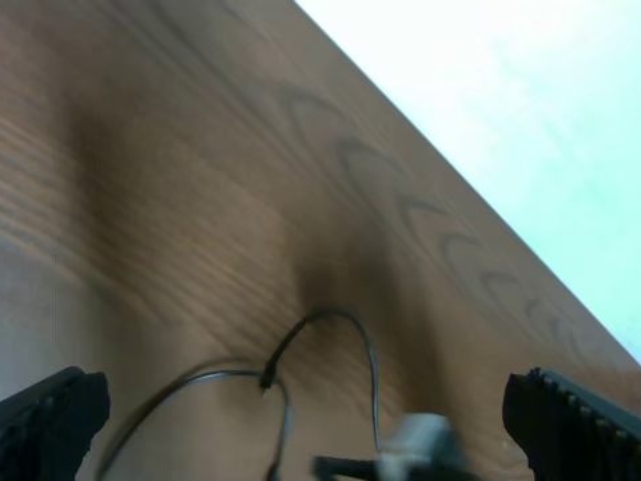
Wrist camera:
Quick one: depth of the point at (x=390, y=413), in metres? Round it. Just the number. 0.51
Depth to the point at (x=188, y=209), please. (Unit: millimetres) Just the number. 379
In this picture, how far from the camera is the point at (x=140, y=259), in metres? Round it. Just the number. 0.35
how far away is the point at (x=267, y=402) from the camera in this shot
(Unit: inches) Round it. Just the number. 16
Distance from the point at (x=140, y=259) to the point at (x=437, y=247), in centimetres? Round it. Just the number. 38
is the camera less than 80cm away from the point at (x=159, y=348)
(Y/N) Y
